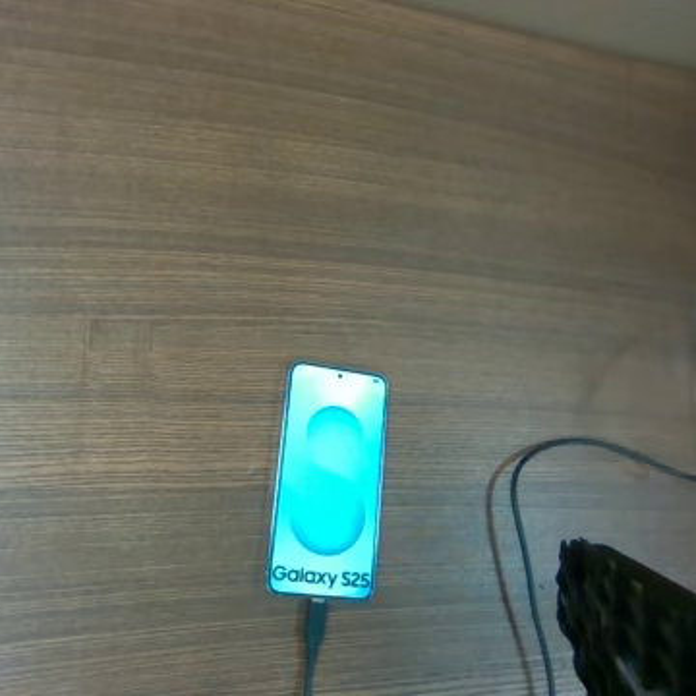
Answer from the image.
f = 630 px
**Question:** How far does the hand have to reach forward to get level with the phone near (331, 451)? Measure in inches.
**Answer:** about 10.5in

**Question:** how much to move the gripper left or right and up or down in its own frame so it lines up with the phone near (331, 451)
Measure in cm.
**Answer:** right by 3.4cm, down by 16.7cm

